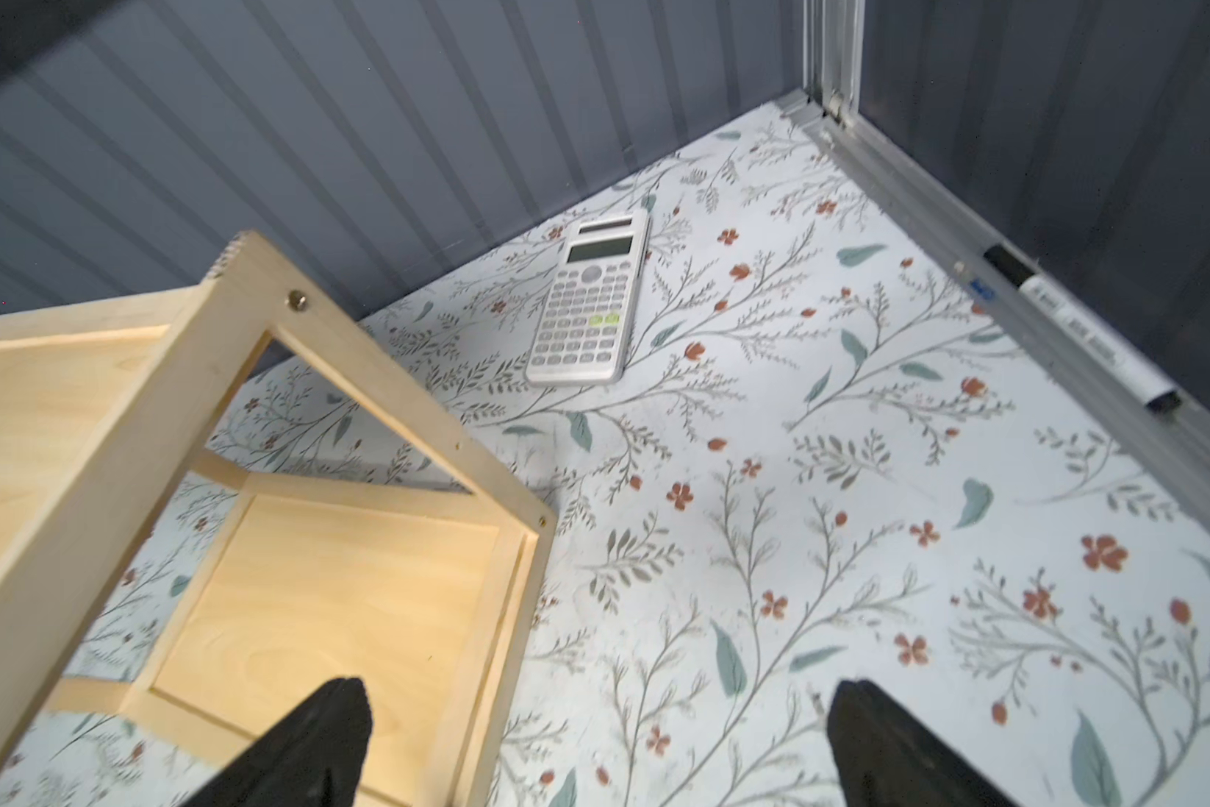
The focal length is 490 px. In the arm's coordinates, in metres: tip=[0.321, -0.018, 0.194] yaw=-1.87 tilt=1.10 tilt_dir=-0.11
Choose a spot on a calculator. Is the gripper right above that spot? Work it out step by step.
Calculator: at (592, 312)
Spot straight below the gripper: (735, 758)
Gap right in the image ≈ -0.072 m
Gap up in the image ≈ 0.284 m
Image right, in the arm's axes = (cos(yaw), sin(yaw)) = (cos(-1.87), sin(-1.87)) = (-0.295, -0.956)
Image up, in the arm's axes = (-sin(yaw), cos(yaw)) = (0.956, -0.295)
Move = gap right · image right + gap up · image up = -0.072 · (-0.295, -0.956) + 0.284 · (0.956, -0.295) = (0.293, -0.015) m
Target = tip + move = (0.321, -0.018) + (0.293, -0.015) = (0.614, -0.033) m
Length of the move = √(0.293² + (-0.015)²) = 0.293 m
Lined up (within 0.02 m)? 0.293 ≥ 0.02, so no
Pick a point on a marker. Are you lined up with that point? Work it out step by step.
Marker: at (1080, 334)
Spot straight below the gripper: (735, 758)
Gap right in the image ≈ 0.232 m
Gap up in the image ≈ 0.201 m
Image right, in the arm's axes = (cos(yaw), sin(yaw)) = (cos(-1.87), sin(-1.87)) = (-0.295, -0.956)
Image up, in the arm's axes = (-sin(yaw), cos(yaw)) = (0.956, -0.295)
Move = gap right · image right + gap up · image up = 0.232 · (-0.295, -0.956) + 0.201 · (0.956, -0.295) = (0.124, -0.281) m
Target = tip + move = (0.321, -0.018) + (0.124, -0.281) = (0.445, -0.299) m
Length of the move = √(0.124² + (-0.281)²) = 0.307 m
Lined up (within 0.02 m)? 0.307 ≥ 0.02, so no
